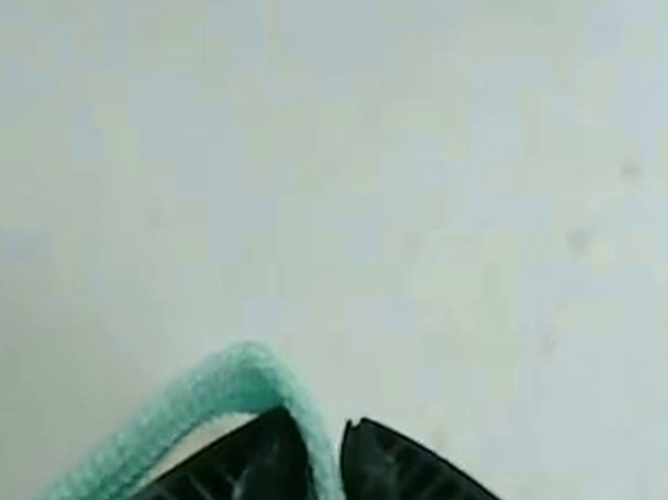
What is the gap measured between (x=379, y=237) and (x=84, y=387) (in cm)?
11.1

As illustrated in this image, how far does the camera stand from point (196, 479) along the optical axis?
0.120 m

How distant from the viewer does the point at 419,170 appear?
13.64 inches

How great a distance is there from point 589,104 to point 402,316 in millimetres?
105

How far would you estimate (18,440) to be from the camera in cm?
31.6

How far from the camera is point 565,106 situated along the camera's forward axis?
35.3 cm

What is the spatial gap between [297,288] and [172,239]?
4.8 cm

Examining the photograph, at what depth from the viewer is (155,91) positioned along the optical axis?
0.362 meters

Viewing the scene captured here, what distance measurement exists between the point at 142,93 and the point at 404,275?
120mm

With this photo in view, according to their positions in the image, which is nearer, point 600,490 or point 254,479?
point 254,479

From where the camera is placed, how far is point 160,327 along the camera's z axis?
0.328 m

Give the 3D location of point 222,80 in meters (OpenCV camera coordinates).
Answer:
(-0.041, -0.063, 0.363)

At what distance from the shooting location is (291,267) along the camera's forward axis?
13.17 inches

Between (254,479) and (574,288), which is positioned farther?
(574,288)

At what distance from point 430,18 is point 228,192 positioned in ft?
0.332

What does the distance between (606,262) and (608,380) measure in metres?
0.041

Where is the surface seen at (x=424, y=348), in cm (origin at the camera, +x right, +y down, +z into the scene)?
(3.0, 3.3, 32.2)

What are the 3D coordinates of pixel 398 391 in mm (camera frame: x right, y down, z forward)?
(21, 46, 316)

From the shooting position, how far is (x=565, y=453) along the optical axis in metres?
0.310

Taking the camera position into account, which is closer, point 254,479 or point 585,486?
point 254,479

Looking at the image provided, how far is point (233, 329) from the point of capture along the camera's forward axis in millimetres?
327
